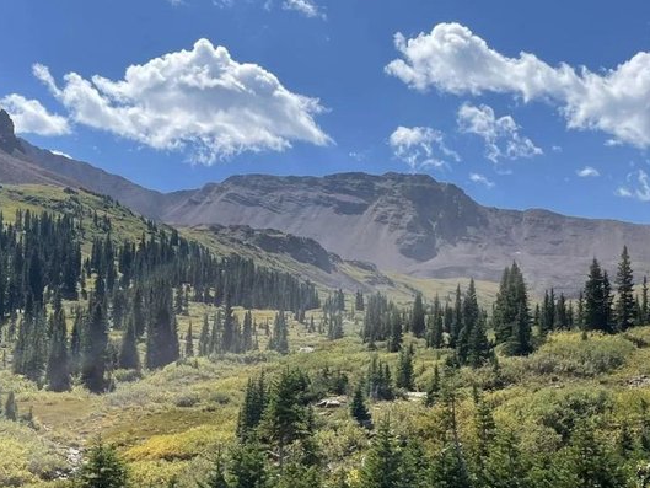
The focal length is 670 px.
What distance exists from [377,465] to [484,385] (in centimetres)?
3751

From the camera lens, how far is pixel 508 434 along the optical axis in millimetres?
28039

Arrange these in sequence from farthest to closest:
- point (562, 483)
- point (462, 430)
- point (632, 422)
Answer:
point (462, 430) → point (632, 422) → point (562, 483)

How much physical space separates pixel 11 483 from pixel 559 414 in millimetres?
43258

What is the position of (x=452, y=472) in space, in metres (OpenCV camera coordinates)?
(4.98, 8.92, 25.31)

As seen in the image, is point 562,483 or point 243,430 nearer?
point 562,483

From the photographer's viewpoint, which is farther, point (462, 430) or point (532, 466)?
point (462, 430)

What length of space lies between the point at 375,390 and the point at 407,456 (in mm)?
44329

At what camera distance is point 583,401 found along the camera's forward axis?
4575 centimetres

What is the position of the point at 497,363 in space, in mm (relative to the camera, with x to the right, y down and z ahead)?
(18422, 12873, 70338)

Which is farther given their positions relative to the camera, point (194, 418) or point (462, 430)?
point (194, 418)

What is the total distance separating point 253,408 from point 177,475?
13656mm

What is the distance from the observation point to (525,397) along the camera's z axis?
171ft

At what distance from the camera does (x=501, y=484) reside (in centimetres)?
2460

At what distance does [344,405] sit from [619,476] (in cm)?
4709

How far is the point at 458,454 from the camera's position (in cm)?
2612

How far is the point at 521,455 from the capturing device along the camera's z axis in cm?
2647

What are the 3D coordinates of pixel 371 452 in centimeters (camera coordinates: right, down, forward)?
(216, 965, 3010)

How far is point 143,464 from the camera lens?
5666 cm

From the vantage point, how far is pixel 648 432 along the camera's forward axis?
34.2m

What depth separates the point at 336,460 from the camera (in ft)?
156

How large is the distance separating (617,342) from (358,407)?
96.0ft

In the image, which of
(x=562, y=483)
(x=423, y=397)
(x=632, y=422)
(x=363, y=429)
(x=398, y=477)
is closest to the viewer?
(x=562, y=483)
